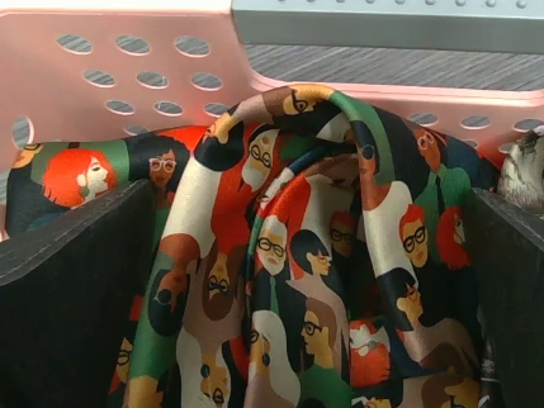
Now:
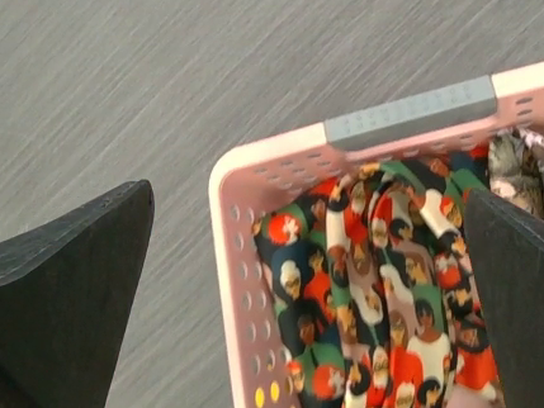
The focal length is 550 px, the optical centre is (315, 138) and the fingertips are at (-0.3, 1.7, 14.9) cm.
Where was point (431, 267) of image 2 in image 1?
[345, 341]
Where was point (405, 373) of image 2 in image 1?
out of view
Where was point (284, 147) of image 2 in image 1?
out of view
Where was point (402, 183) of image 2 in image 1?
[359, 148]
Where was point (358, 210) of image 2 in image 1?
[250, 184]
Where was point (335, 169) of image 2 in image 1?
[223, 101]
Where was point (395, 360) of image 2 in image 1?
out of view
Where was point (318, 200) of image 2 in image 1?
[170, 150]
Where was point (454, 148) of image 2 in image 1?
[451, 135]
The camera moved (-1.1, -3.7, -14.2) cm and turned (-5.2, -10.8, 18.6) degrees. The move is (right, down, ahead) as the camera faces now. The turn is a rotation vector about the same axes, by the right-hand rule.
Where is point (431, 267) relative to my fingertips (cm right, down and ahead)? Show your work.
Match in image 1: (345, 341)
Lens distortion: small
Corrected for the turn = (345, 341) rotated by (5.2, 10.8, -18.6) degrees = (504, 256)
Shift in x = 504 - 431 = 73 px
Pixels from centre = 504 - 315 = 189 px
Depth = (focal length * move right - pixels from centre * move ahead) / shift = (550 * (-1.1) - 189 * (-14.2)) / 73 = (-605 - (-2683.8)) / 73 = 2078.8 / 73 = 28.5 cm
Right of the camera = (x - centre x) * depth / focal length = (431 - 315) * 28.5 / 550 = 6.0 cm
Down from the camera = (y - centre y) * depth / focal length = (267 - 138) * 28.5 / 550 = 6.7 cm
Offset = (right, down, depth) - fingertips = (6.0, 6.7, 28.5) - (-0.3, 1.7, 14.9) = (6.3, 5.0, 13.6) cm
Between the fingers? no
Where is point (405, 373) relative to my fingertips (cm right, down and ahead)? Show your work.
Match in image 1: out of view, so can't triangulate
Estimated depth ≈ 25.7 cm
Right of the camera = (x - centre x) * depth / focal length = (405 - 315) * 25.7 / 550 = 4.2 cm
Down from the camera = (y - centre y) * depth / focal length = (373 - 138) * 25.7 / 550 = 11.0 cm
Offset = (right, down, depth) - fingertips = (4.2, 11.0, 25.7) - (-0.3, 1.7, 14.9) = (4.5, 9.3, 10.8) cm
Between the fingers? no
